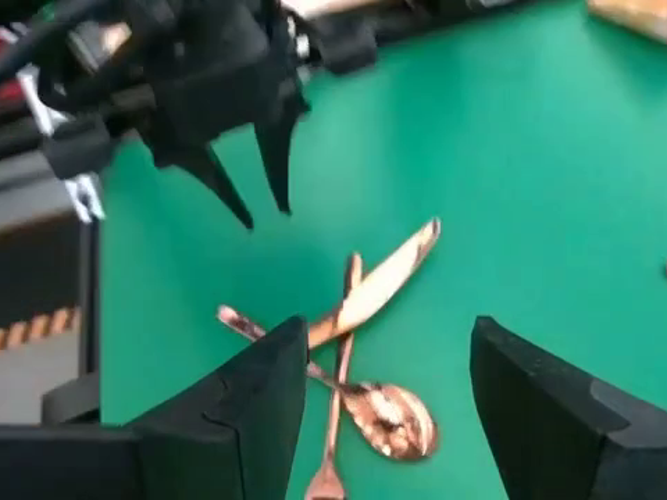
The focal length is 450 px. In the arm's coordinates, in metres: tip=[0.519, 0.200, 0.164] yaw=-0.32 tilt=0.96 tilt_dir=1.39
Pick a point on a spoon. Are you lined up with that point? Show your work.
Spoon: pixel (393, 421)
Spot straight below the gripper: (421, 450)
Error right in the picture: about -0.013 m
Error up in the picture: about 0.014 m
Picture right, in the arm's axes = (cos(yaw), sin(yaw)) = (cos(-0.32), sin(-0.32)) = (0.949, -0.315)
Picture up, in the arm's axes = (-sin(yaw), cos(yaw)) = (0.315, 0.949)
Move = error right * picture right + error up * picture up = -0.013 * (0.949, -0.315) + 0.014 * (0.315, 0.949) = (-0.008, 0.017) m
Target = tip + move = (0.519, 0.200) + (-0.008, 0.017) = (0.511, 0.217) m
Length of the move = sqrt((-0.008)^2 + 0.017^2) = 0.019 m
Lined up (within 0.02 m)? 0.019 < 0.02, so yes
